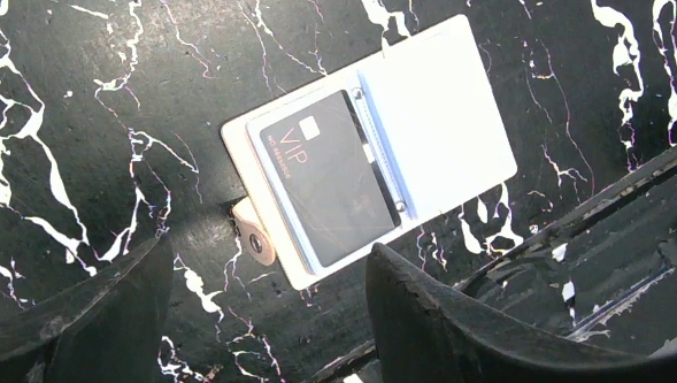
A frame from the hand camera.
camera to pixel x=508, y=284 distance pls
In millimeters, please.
Roughly 348 millimeters from the viewpoint.
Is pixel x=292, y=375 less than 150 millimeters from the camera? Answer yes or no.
no
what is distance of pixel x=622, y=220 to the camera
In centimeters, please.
Approximately 37.5 centimeters.
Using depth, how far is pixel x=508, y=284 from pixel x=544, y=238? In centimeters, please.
Around 3.9 centimeters, point to point.
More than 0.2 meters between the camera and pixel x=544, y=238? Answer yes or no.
yes
